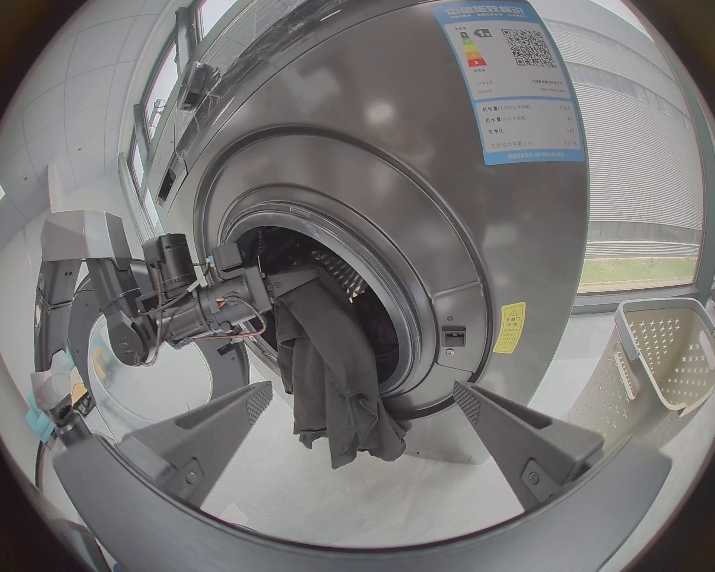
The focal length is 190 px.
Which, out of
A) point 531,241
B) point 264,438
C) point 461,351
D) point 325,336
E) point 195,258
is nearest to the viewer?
point 531,241

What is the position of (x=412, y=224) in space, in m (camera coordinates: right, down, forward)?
(0.036, -0.042, 0.125)

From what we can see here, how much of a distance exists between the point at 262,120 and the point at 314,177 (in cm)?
6.9

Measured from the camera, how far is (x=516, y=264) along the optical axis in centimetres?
10.4

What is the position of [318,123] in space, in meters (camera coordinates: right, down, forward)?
(-0.027, -0.110, 0.106)

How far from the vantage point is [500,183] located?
0.281 feet

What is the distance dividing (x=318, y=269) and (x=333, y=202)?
99 millimetres

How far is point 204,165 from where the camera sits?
0.164m

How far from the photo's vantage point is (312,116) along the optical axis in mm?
104

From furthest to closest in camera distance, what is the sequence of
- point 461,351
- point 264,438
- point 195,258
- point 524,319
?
1. point 264,438
2. point 195,258
3. point 461,351
4. point 524,319

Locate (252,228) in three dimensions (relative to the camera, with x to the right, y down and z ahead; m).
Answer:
(-0.115, -0.063, 0.190)

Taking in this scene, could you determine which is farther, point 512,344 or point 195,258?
point 195,258

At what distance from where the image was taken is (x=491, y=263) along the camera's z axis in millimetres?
112

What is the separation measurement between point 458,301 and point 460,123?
12.0cm

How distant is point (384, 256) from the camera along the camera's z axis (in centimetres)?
15.1

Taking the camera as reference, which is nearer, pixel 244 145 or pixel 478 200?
pixel 478 200

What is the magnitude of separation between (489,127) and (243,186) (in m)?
0.208

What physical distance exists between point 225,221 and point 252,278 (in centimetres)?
9.6

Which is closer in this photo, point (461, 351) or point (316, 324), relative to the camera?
point (461, 351)

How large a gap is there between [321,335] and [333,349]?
2.0 cm

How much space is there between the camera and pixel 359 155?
11.1cm

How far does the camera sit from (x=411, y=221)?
0.124 meters

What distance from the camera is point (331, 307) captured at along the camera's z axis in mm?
216
